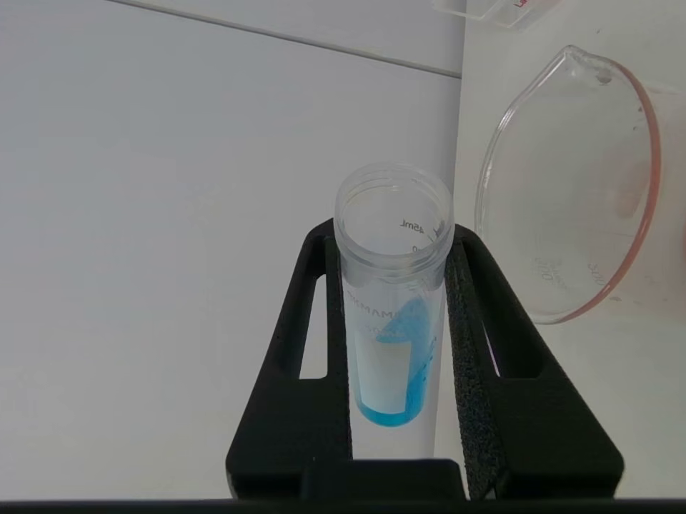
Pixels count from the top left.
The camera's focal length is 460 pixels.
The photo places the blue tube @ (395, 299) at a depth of 12.0 cm.
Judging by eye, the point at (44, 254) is 35.9 cm from the camera.
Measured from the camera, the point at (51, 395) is 35.2 cm away.
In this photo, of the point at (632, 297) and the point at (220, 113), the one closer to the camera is the point at (632, 297).
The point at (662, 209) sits 22.4 cm from the camera.
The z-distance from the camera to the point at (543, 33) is 33.4 cm.
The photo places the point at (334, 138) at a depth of 41.9 cm.
